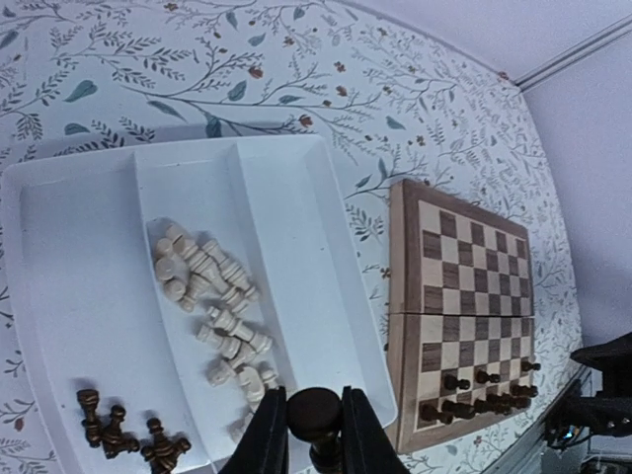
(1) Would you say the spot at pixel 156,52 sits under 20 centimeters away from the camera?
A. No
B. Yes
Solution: A.
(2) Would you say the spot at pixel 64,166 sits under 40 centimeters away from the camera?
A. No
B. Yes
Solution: B.
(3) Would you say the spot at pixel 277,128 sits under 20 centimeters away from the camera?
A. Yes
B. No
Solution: B.
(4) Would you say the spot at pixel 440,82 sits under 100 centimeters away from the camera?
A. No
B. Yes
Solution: B.
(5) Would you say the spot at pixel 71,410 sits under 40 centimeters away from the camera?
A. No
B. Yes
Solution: B.
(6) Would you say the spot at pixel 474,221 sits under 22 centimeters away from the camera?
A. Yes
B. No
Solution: B.
